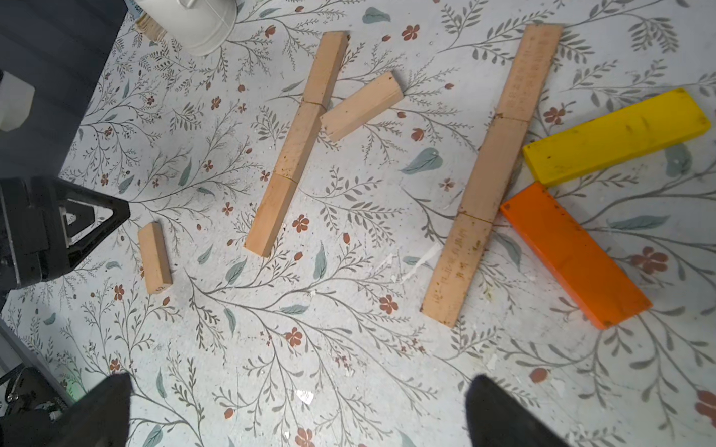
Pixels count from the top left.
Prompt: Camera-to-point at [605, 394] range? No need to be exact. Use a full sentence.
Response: The image puts the point at [605, 394] at a depth of 239 mm.

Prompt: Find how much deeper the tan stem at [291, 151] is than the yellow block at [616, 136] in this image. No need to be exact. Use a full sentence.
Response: Behind the yellow block at [616, 136], at a greater camera distance, sits the tan stem at [291, 151], by 76 mm.

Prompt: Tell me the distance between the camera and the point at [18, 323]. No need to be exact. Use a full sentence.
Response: The point at [18, 323] lies at roughly 427 mm from the camera.

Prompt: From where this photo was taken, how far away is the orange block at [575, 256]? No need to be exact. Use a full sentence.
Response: The orange block at [575, 256] lies at roughly 244 mm from the camera.

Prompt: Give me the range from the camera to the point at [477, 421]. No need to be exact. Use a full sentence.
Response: Measured from the camera, the point at [477, 421] is 100 mm away.

